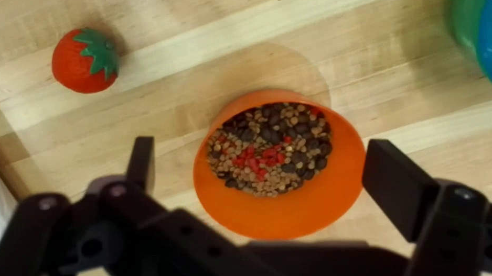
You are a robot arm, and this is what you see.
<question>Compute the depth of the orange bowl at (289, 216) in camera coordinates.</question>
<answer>Approximately 12 in.</answer>
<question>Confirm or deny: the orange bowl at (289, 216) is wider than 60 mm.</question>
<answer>yes</answer>
